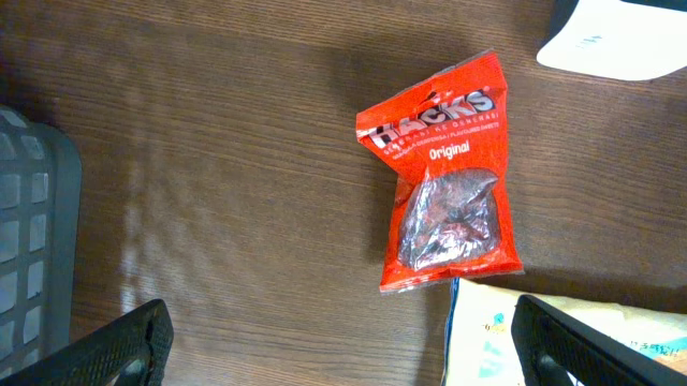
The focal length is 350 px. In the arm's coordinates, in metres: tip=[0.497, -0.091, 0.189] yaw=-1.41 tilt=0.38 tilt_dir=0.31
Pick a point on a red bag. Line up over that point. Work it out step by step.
Red bag: pixel (435, 133)
Spot straight below the gripper: (357, 215)
Gap right in the image ≈ 0.052 m
Gap up in the image ≈ 0.062 m
Image right, in the arm's axes = (cos(yaw), sin(yaw)) = (cos(-1.41), sin(-1.41)) = (0.160, -0.987)
Image up, in the arm's axes = (-sin(yaw), cos(yaw)) = (0.987, 0.160)
Move = gap right * image right + gap up * image up = 0.052 * (0.160, -0.987) + 0.062 * (0.987, 0.160) = (0.070, -0.041) m
Goal = tip + move = (0.497, -0.091) + (0.070, -0.041) = (0.567, -0.132) m
Distance to move = sqrt(0.070^2 + (-0.041)^2) = 0.081 m
Already lined up (within 0.02 m)? 0.081 >= 0.02, so no
